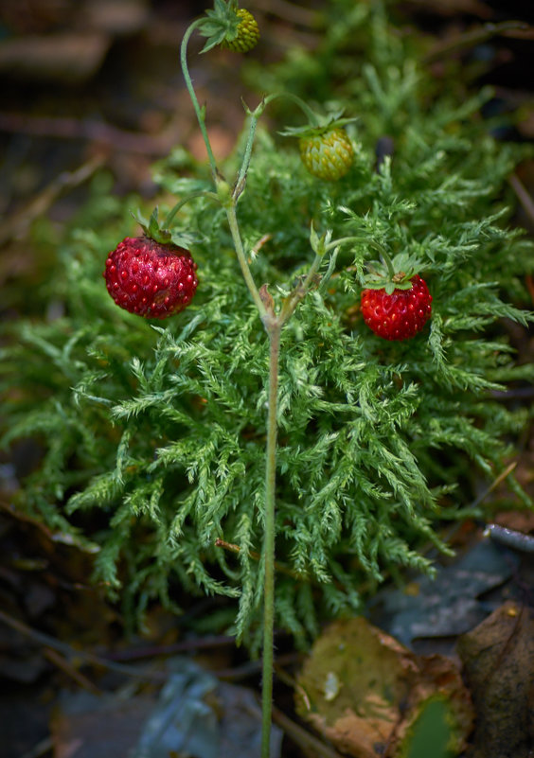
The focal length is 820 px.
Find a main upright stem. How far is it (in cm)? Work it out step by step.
Pixel: (269, 537)
Edge pixels: (265, 757), (273, 326)
Apparent size = √((273 - 265)² + (757 - 326)²) = 431 px
Actual size ≈ 5.4 cm
Distance = focal length · actual size / apparent size = 820 · 5.4 / 431 = 10.3 cm
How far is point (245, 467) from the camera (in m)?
0.120
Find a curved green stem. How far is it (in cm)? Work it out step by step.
Pixel: (193, 95)
Edge pixels: (187, 28), (214, 180)
Apparent size = √((214 - 187)² + (180 - 28)²) = 154 px
Actual size ≈ 2.0 cm
Distance = focal length · actual size / apparent size = 820 · 2.0 / 154 = 10.6 cm
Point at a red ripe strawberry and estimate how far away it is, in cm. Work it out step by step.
Pixel: (151, 277)
Edge pixels: (106, 264), (195, 290)
Apparent size = √((195 - 106)² + (290 - 264)²) = 93 px
Actual size ≈ 1.3 cm
Distance = focal length · actual size / apparent size = 820 · 1.3 / 93 = 11.5 cm
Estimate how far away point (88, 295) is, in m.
0.143
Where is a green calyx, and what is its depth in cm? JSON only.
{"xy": [163, 231], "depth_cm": 11.6}
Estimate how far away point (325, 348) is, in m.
0.120
